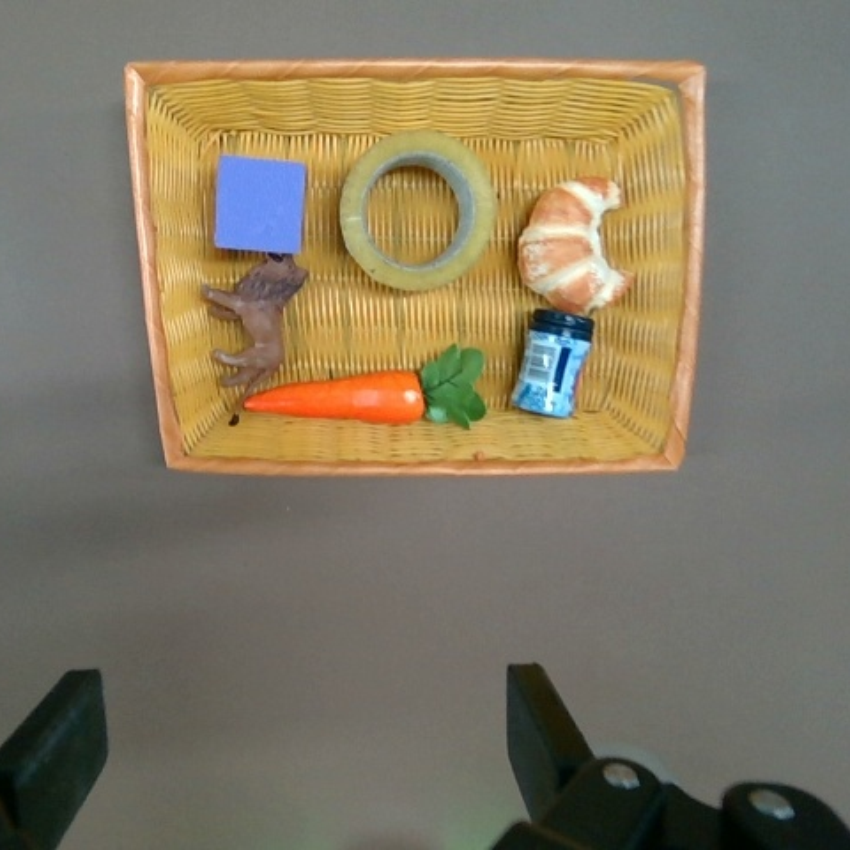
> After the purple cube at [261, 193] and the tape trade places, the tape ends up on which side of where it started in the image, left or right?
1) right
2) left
2
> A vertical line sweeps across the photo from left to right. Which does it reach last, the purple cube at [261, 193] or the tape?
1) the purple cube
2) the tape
2
